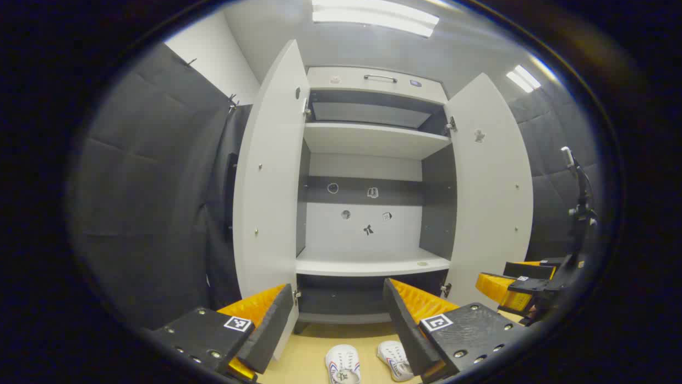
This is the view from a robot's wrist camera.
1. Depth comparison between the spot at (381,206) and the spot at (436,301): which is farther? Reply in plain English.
In terms of distance to the camera, between the spot at (381,206) and the spot at (436,301) the larger belongs to the spot at (381,206).
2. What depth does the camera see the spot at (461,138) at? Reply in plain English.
The distance between the lens and the spot at (461,138) is 43.1 centimetres.
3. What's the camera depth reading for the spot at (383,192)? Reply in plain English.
The spot at (383,192) has a depth from the camera of 68.7 centimetres.
